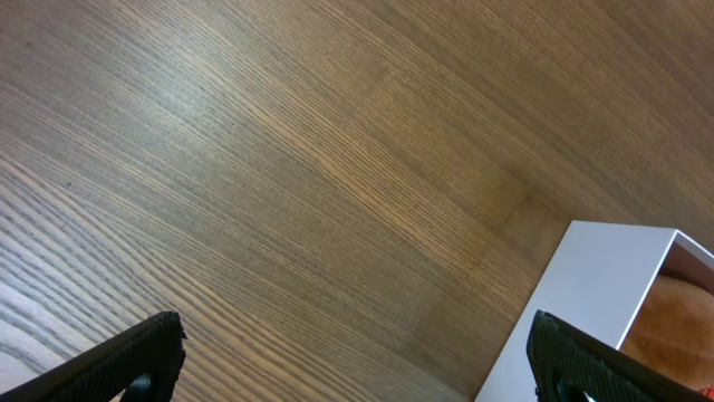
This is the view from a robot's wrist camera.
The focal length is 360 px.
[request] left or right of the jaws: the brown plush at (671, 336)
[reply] right
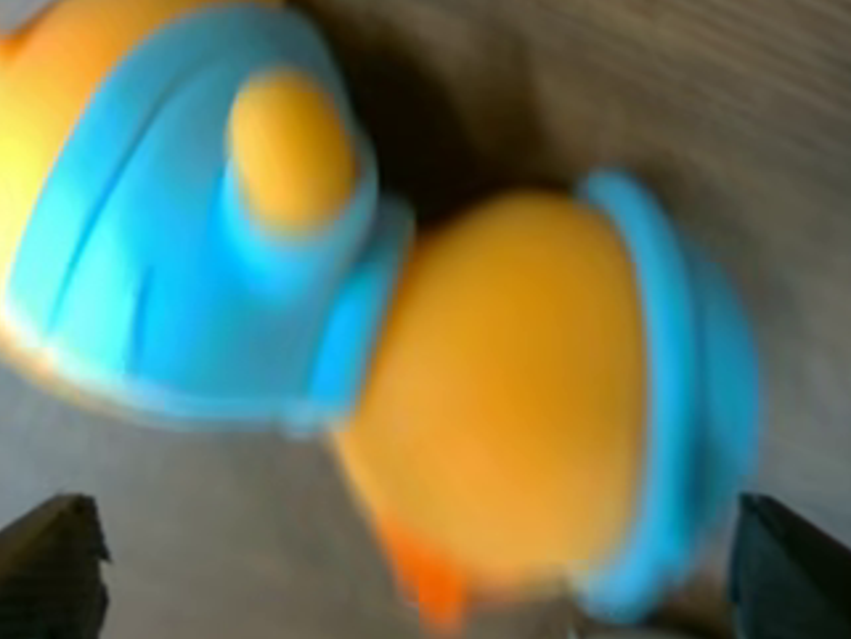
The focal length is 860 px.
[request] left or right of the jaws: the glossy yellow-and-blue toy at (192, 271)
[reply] left
